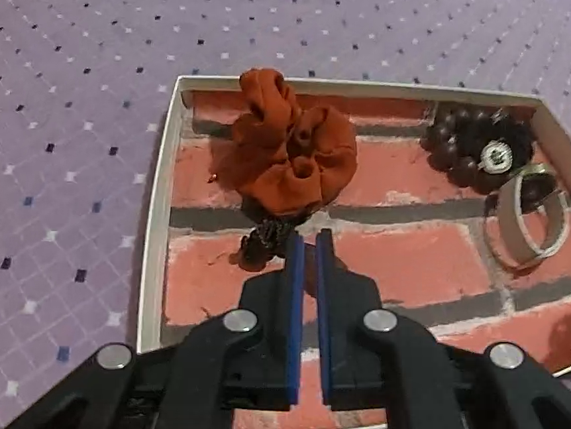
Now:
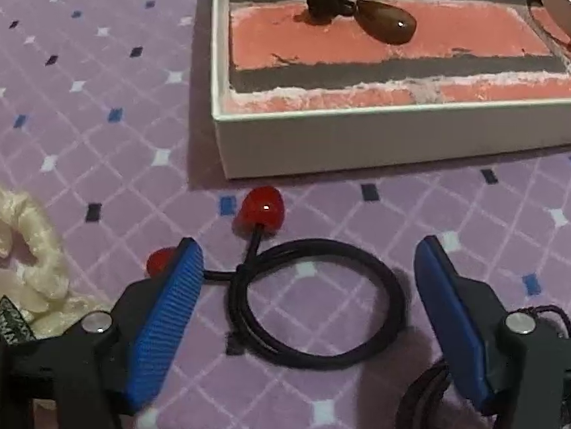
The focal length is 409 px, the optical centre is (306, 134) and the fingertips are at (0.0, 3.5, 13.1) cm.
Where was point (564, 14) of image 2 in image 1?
[515, 238]
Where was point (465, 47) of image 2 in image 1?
[397, 297]
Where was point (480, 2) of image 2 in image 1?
[431, 221]
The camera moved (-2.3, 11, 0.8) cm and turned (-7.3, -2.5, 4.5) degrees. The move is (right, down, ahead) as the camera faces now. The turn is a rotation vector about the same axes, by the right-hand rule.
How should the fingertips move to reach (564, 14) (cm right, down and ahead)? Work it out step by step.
In image 1: (515, 238)
Lens distortion: too large to triangulate
Depth by eye ≈ 22.6 cm
Right of the camera ≈ 17.3 cm
Down from the camera ≈ -8.0 cm
Offset = (right, down, depth) − fingertips = (17.3, -8.0, 22.6) − (0.0, 3.5, 13.1) = (17.3, -11.5, 9.5) cm
Between the fingers? no
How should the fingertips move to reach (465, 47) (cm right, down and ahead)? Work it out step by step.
In image 1: (397, 297)
Lens distortion: too large to triangulate
Depth by eye ≈ 21.9 cm
Right of the camera ≈ 9.1 cm
Down from the camera ≈ -5.0 cm
Offset = (right, down, depth) − fingertips = (9.1, -5.0, 21.9) − (0.0, 3.5, 13.1) = (9.1, -8.5, 8.8) cm
Between the fingers? no
